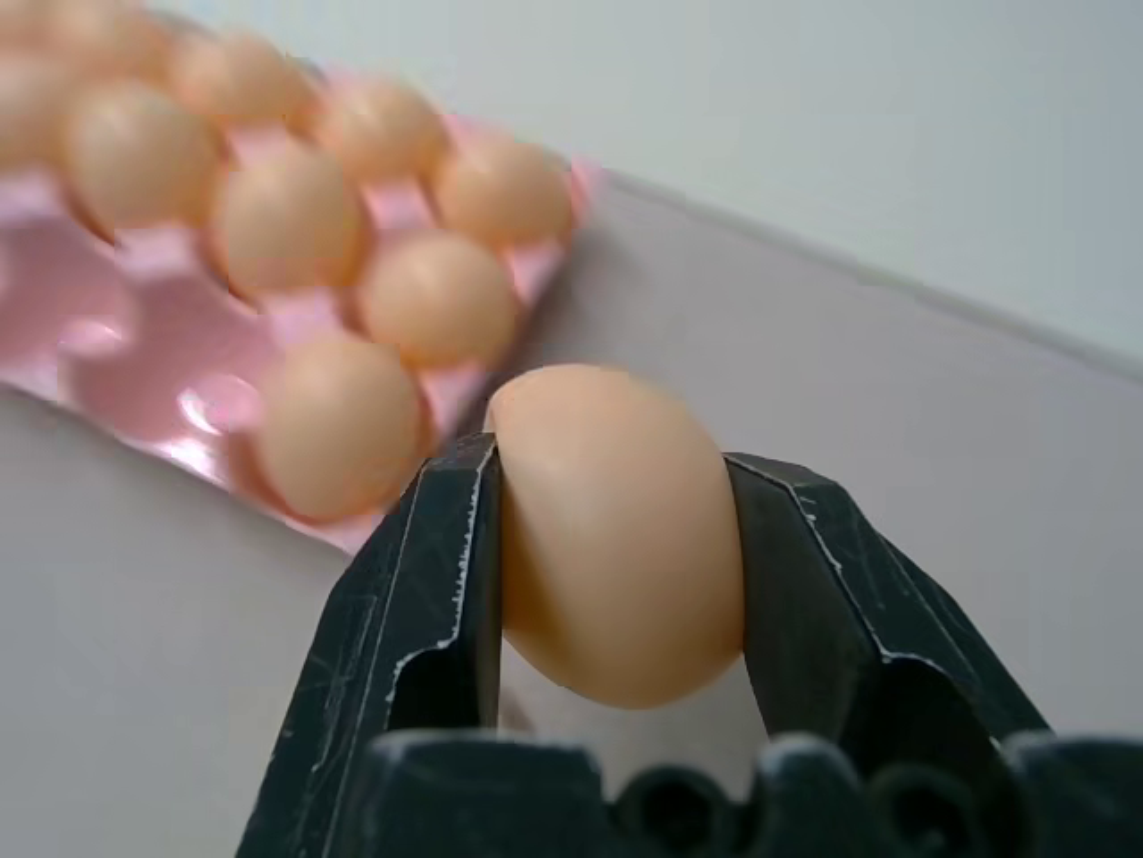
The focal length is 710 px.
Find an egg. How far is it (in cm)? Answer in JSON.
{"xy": [615, 528], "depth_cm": 8.4}
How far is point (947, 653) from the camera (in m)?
0.06
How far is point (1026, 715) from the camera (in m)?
0.06
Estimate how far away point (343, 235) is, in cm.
19.5
